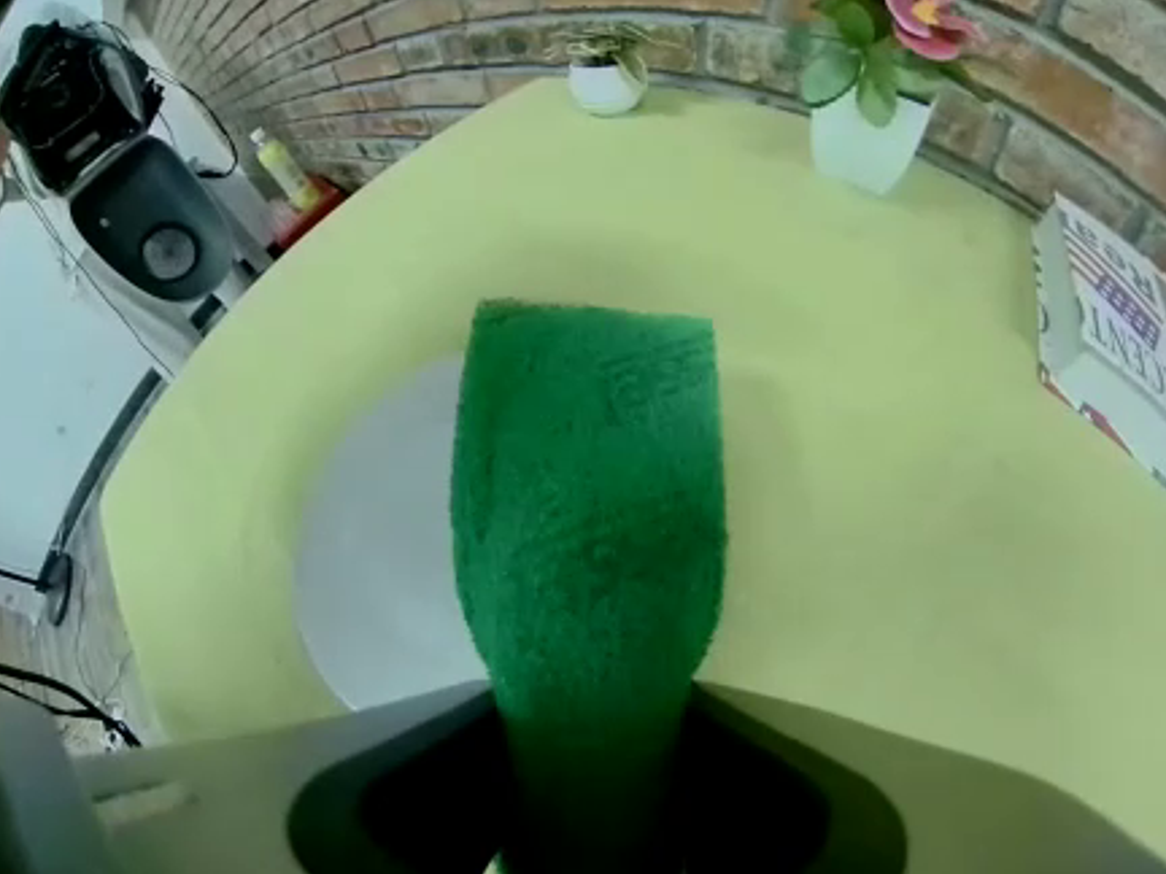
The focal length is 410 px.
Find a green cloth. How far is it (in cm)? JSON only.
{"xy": [584, 511], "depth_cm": 7.0}
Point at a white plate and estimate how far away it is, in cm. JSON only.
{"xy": [365, 578], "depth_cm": 14.8}
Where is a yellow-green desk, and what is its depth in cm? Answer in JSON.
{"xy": [954, 538], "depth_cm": 12.9}
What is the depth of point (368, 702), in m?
0.130
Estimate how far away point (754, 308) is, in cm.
17.6
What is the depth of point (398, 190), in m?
0.267
